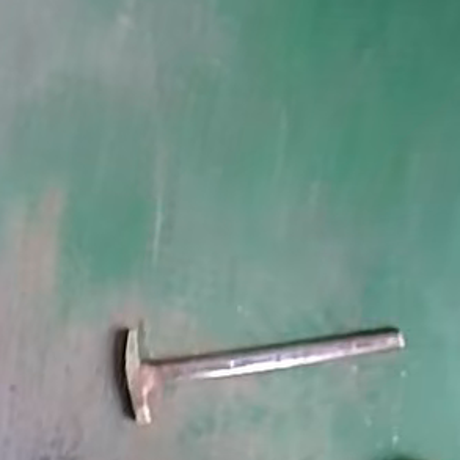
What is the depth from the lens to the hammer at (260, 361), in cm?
108.2
